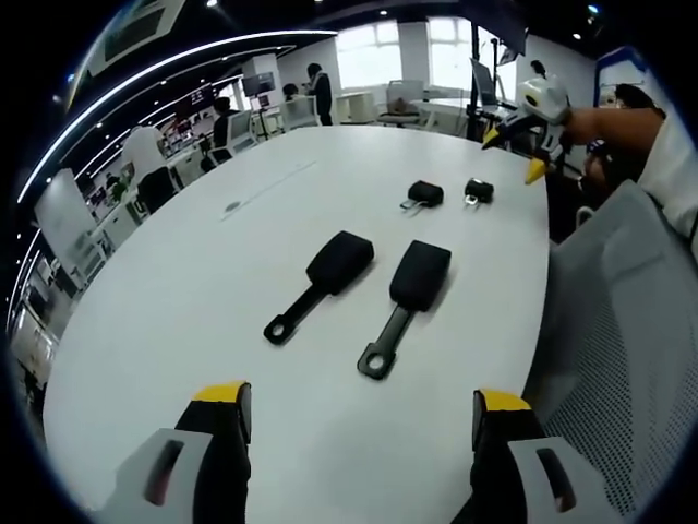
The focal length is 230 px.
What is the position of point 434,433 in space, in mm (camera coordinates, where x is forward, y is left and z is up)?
(152, -61, -126)

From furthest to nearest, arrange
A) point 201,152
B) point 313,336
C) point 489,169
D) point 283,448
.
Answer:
1. point 201,152
2. point 489,169
3. point 313,336
4. point 283,448

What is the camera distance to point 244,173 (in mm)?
597

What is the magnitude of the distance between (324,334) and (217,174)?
79.5 cm

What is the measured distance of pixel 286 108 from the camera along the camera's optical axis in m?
1.937

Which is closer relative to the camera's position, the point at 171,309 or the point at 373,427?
the point at 373,427

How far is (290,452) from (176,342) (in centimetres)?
21.2

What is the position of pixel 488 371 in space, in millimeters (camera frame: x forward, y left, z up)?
(179, -118, -85)

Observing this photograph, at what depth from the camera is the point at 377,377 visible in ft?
0.618

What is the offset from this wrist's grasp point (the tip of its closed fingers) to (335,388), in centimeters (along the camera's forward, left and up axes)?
(7.3, 2.6, -3.7)

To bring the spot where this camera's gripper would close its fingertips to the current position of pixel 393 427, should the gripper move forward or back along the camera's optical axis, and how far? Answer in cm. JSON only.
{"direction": "forward", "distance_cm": 4.5}

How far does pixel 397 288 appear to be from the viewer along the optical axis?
0.229 meters

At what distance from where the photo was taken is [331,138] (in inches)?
27.91

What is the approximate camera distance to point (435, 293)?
0.227m

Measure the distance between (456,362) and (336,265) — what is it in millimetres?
160

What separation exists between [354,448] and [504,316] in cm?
19.7

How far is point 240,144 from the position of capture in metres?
1.817

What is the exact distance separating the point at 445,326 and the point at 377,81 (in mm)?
5431

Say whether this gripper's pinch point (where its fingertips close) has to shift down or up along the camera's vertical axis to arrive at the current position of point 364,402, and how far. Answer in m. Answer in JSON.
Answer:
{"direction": "down", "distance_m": 0.046}

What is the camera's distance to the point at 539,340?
0.648 ft

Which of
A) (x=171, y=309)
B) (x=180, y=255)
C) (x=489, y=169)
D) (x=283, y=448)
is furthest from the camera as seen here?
(x=489, y=169)

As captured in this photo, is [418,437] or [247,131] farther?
[247,131]

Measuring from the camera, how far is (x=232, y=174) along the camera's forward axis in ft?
2.025

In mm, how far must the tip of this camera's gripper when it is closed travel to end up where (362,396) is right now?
78

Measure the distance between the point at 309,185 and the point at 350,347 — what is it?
1.214 ft

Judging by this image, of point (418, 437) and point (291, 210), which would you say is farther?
point (291, 210)

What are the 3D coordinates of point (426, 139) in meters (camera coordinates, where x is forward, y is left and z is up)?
(0.619, -0.213, 0.449)
